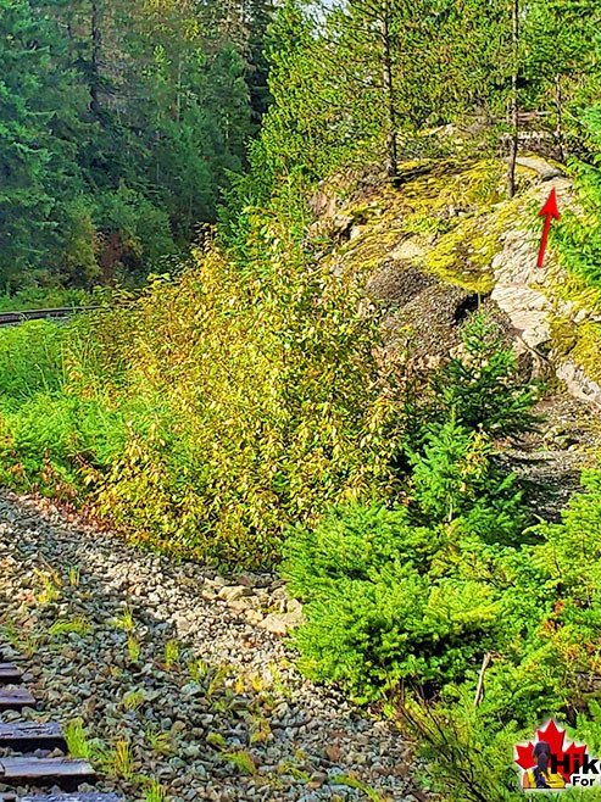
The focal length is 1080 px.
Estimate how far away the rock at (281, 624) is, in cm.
726.6
